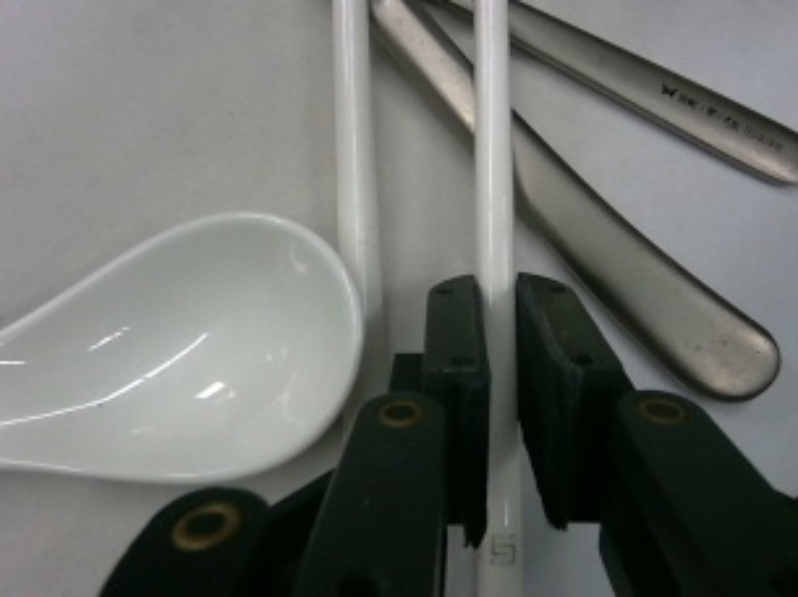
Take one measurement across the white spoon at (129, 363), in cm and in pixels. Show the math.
Real size: about 3.2 cm
Opposite edges: (129, 252), (129, 477)
Apparent size = 477 - 252 = 225 px
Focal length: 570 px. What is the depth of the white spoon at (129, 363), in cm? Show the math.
Depth = focal length * real size / apparent size = 570 * 3.2 / 225 = 8.1 cm
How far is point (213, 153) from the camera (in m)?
0.11
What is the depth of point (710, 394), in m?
0.11
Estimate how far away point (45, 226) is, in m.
0.11
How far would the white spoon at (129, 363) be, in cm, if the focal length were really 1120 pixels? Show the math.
Depth = focal length * real size / apparent size = 1120 * 3.2 / 225 = 15.9 cm
